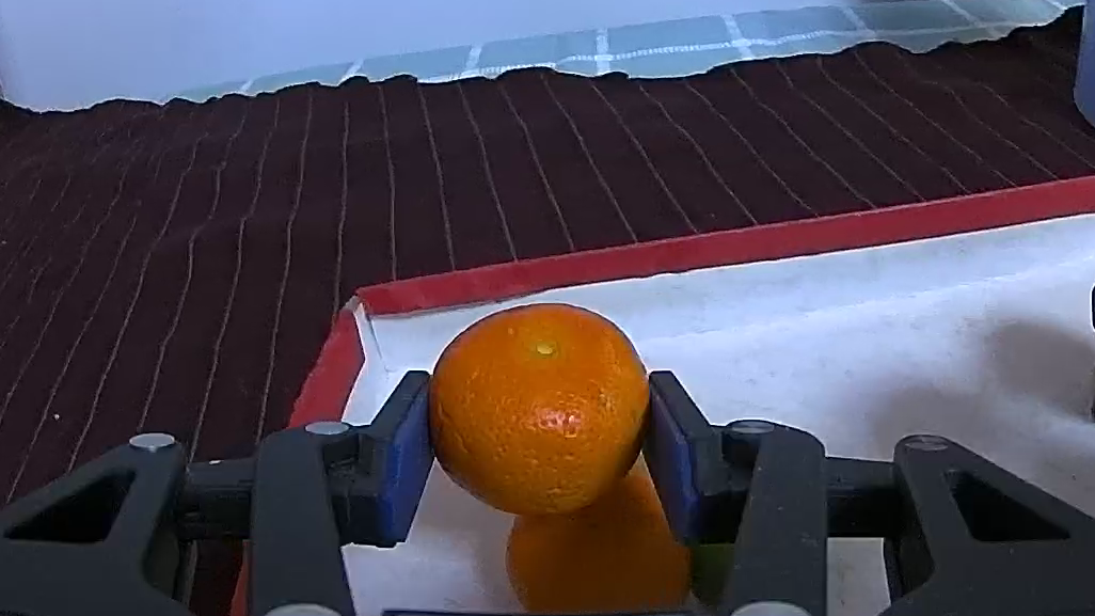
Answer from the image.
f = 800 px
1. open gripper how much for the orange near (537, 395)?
Around 3.7 cm
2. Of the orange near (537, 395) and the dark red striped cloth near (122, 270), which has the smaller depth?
The orange
